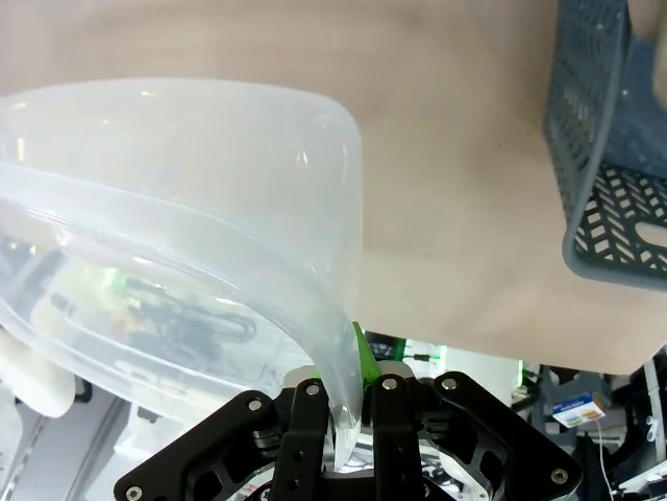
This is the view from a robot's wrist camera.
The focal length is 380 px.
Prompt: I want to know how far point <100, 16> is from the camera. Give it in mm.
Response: Roughly 243 millimetres.

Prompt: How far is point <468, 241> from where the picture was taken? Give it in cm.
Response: About 33 centimetres from the camera.

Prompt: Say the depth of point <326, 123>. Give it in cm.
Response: Maybe 27 centimetres.

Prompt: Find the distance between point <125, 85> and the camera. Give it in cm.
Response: Maybe 28 centimetres.

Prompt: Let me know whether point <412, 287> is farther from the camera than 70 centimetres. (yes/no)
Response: No.

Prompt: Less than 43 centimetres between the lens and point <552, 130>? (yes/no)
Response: Yes.

